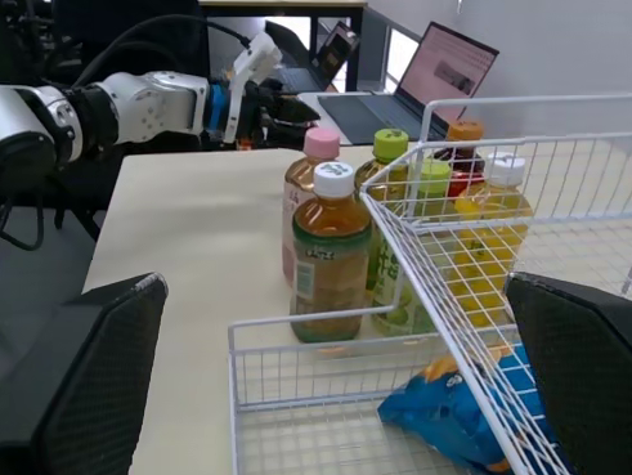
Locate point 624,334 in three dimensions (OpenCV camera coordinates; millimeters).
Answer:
(43, 13, 71)

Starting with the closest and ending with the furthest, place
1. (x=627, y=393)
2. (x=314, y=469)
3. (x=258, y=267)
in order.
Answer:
(x=627, y=393)
(x=314, y=469)
(x=258, y=267)

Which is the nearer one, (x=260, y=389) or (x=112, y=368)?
(x=112, y=368)

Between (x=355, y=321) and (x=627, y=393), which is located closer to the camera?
(x=627, y=393)

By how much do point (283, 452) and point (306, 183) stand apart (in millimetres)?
213

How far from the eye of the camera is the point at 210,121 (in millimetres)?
552

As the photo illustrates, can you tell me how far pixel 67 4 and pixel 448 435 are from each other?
3.825 ft

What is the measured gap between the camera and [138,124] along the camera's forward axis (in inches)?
19.72

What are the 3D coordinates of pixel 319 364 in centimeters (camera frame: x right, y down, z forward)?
(0.3, 10.5, 41.4)

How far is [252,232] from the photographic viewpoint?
56.6cm

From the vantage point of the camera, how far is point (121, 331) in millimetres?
76

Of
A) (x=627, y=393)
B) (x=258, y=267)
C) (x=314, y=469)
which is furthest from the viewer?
(x=258, y=267)

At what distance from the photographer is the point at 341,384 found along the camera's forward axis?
398 millimetres

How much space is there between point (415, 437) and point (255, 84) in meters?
0.382

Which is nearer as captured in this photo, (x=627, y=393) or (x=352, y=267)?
(x=627, y=393)

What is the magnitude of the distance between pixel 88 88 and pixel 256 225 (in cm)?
22.4

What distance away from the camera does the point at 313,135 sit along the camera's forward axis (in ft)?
1.417

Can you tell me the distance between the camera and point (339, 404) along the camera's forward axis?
0.384 metres

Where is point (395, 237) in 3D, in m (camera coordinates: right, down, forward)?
(0.046, 0.000, 0.295)

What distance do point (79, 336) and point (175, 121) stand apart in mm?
504

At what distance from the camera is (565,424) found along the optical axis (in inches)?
3.31

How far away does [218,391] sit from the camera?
1.269 feet

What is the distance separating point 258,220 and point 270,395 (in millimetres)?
247
